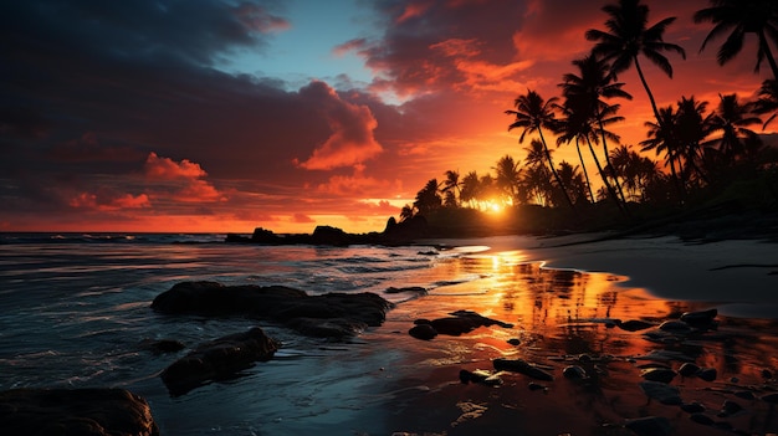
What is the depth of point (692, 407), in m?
3.313
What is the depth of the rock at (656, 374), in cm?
412.3
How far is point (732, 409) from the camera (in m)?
3.260
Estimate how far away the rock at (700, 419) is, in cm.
313.1
